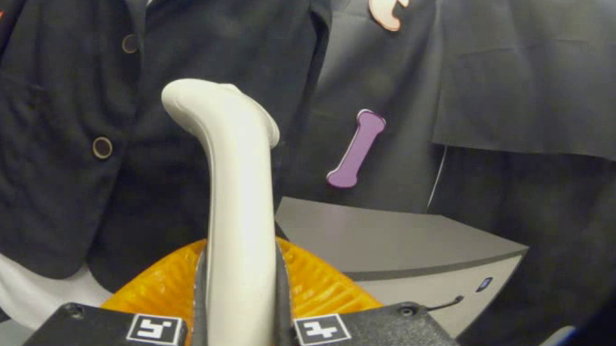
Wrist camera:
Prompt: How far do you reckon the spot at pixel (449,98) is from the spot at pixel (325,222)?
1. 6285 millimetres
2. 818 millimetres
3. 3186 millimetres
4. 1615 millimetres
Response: 2

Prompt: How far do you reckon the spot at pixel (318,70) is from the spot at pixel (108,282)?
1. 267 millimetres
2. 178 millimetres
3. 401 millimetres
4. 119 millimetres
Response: 3

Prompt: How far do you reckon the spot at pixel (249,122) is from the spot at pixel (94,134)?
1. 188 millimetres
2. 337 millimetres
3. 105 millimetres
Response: 1

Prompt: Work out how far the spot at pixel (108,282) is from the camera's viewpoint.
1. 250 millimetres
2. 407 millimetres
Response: 1

